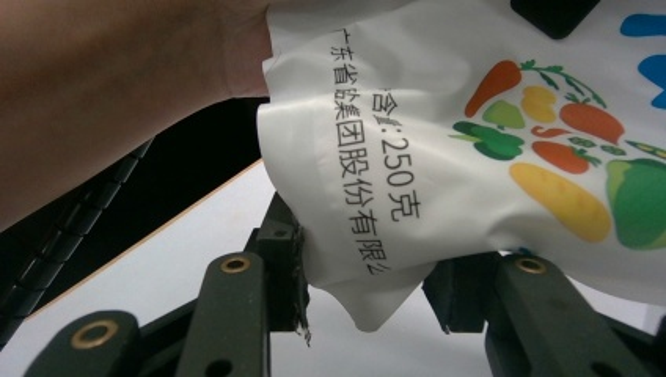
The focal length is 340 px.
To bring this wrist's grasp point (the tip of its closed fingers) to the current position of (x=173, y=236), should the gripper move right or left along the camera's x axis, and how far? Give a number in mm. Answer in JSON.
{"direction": "left", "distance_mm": 181}

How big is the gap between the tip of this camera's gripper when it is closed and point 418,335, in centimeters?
12.4

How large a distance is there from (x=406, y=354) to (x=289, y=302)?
139mm

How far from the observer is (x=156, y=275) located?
31.6 cm

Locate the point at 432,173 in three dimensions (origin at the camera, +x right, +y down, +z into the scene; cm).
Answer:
(2.2, -0.3, 7.5)

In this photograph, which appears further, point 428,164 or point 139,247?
point 139,247

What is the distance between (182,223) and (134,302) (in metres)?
0.116

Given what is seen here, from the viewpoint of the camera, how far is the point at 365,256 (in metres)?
0.082

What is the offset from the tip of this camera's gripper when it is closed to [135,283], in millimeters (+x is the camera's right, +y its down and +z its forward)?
(-189, 78, 200)

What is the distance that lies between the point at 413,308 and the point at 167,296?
204 mm

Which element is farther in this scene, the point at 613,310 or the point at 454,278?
the point at 613,310

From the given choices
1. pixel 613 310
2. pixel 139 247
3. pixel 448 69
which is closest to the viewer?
pixel 448 69

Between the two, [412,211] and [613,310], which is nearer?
[412,211]

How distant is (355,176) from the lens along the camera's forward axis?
0.249 feet

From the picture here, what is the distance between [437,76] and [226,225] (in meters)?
0.314

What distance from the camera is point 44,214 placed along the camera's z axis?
0.154 metres

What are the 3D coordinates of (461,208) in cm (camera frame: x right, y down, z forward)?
(2.8, 0.4, 7.5)

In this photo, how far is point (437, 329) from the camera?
0.200m

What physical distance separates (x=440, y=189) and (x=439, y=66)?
0.045 m

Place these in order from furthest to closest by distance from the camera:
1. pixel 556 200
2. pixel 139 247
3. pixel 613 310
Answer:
1. pixel 139 247
2. pixel 613 310
3. pixel 556 200

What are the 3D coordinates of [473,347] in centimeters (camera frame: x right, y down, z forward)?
(7.7, 8.6, 18.5)

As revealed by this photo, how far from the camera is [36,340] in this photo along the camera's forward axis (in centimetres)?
27.9

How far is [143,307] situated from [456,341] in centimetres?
24.4

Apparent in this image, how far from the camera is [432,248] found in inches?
3.02

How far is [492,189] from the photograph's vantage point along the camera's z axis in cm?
7.4

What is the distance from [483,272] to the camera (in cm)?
7.9

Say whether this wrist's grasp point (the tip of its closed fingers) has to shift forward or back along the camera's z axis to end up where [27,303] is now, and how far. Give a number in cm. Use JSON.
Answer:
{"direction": "forward", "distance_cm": 5.2}
